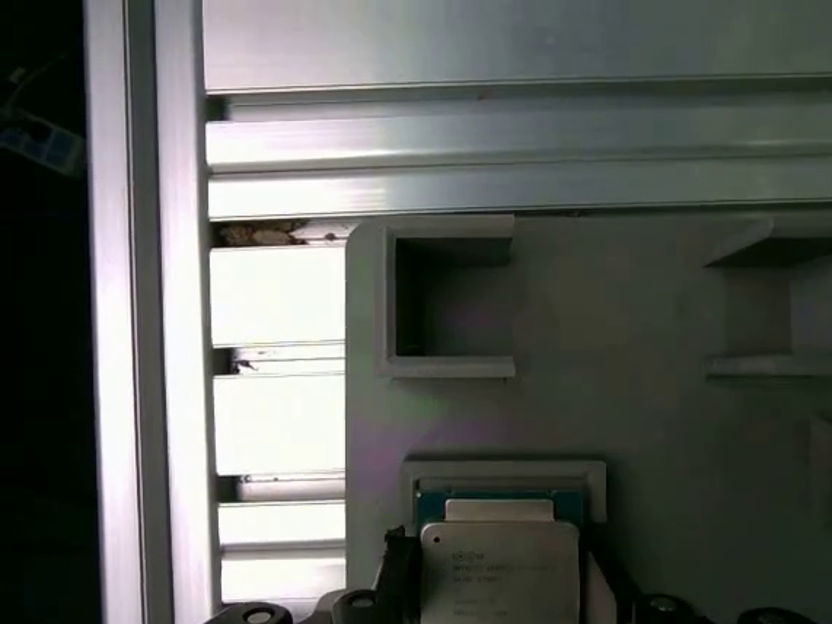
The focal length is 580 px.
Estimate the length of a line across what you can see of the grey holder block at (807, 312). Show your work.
Actual size ≈ 3.9 cm
Opposite edges: (807, 216), (807, 375)
Size in the image = 375 − 216 = 159 px
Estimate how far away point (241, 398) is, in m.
0.18
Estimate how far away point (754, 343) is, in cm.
17.4
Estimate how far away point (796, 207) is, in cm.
18.2
